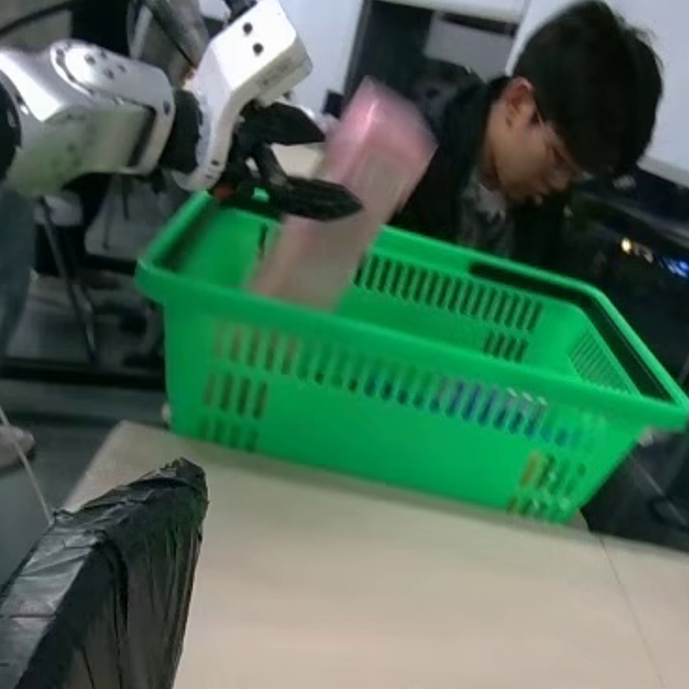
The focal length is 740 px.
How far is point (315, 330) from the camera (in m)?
0.49
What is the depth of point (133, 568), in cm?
7.3
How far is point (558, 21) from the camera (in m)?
0.96
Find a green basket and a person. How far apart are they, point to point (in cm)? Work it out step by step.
Green basket: pixel (403, 369), depth ≈ 52.3 cm
Person: pixel (573, 124), depth ≈ 96.3 cm
Gap across the image ≈ 43.4 cm
Depth gap = 96.3 − 52.3 = 44.0 cm
Distance = √(gap across the image² + depth gap²) = √(43.4² + 44.0²) = 61.8 cm
